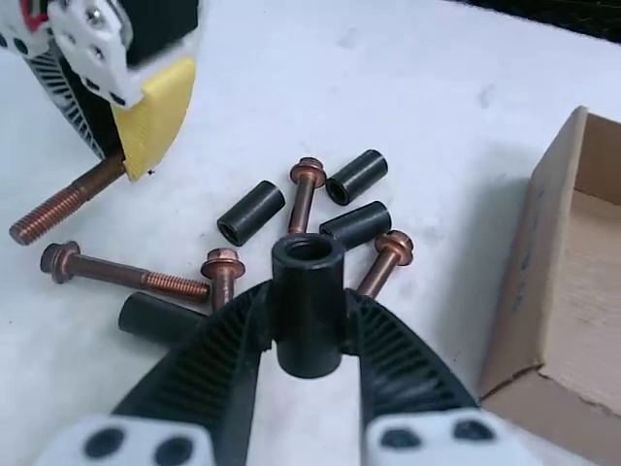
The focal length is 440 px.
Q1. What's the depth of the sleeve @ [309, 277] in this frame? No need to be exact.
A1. About 114 millimetres.

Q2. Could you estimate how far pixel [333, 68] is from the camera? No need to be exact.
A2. It's about 325 millimetres away.

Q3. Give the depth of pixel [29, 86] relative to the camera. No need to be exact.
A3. The camera is 278 millimetres from pixel [29, 86].

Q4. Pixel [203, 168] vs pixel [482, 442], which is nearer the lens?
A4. Pixel [482, 442] is nearer.

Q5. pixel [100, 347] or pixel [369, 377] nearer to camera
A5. Pixel [369, 377] is closer.

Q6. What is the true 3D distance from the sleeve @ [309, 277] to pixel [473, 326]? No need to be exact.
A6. It comes to 130 millimetres.

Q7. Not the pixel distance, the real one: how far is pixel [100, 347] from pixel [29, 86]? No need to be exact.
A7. Straight line: 190 millimetres.

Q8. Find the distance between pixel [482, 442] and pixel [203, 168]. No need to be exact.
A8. Best guess: 217 millimetres.

